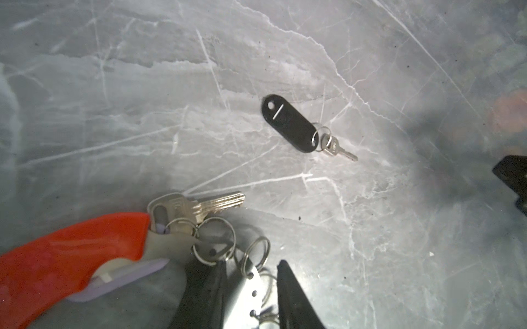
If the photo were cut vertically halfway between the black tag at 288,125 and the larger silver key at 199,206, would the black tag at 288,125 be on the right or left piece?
Right

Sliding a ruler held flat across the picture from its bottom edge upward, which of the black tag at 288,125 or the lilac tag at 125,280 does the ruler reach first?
The lilac tag

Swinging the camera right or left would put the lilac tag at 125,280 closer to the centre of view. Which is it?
Left

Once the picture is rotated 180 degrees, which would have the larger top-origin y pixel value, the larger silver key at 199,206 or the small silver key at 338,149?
The small silver key

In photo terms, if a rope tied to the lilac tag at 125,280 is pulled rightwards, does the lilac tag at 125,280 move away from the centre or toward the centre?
Toward the centre

